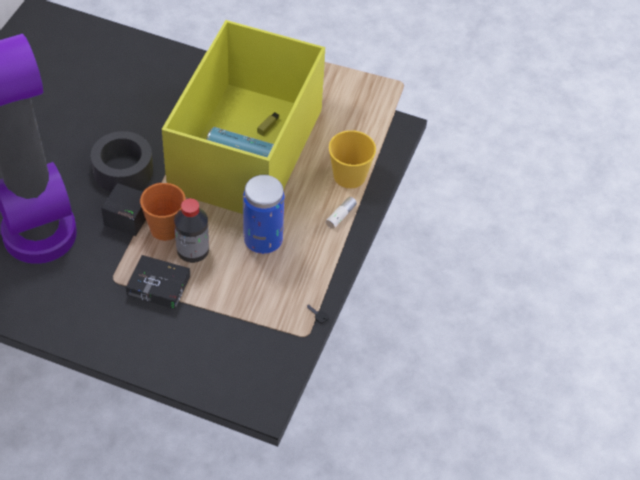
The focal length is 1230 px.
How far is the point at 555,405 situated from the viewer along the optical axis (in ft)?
9.28

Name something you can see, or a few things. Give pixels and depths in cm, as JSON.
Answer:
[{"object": "jar", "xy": [263, 214], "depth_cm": 211.0}]

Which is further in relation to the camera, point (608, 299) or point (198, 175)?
point (608, 299)

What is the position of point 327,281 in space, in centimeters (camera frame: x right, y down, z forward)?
(1.3, 7.3, 217.7)

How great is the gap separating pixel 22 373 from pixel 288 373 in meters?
0.99

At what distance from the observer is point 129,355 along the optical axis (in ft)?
6.79

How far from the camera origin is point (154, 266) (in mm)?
2147

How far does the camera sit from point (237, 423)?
6.565 feet

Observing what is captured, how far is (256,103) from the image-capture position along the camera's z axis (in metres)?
2.42

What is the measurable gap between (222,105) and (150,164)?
222 millimetres

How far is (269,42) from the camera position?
2.32m

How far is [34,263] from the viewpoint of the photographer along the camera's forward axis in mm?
2170

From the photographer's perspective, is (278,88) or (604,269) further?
(604,269)

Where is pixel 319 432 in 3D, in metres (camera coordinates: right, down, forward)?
(-0.001, 0.431, 2.759)

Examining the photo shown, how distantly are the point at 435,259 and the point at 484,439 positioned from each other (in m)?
0.51

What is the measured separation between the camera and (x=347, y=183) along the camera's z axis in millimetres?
2292

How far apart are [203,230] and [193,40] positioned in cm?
148.4
